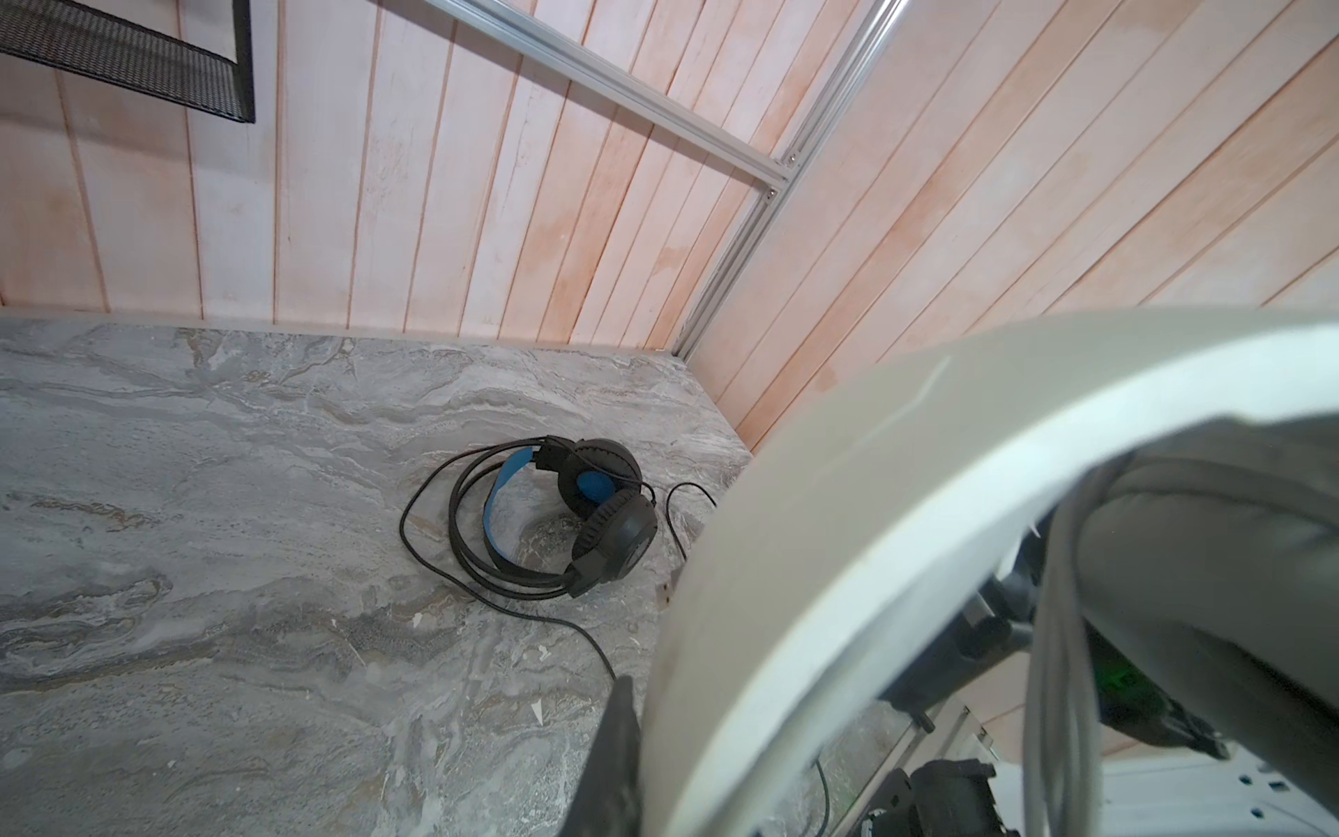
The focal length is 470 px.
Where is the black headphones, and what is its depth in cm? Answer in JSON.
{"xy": [597, 469], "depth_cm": 53.3}
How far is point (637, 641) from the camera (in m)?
0.51
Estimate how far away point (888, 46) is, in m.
0.73
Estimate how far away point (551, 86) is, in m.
0.58
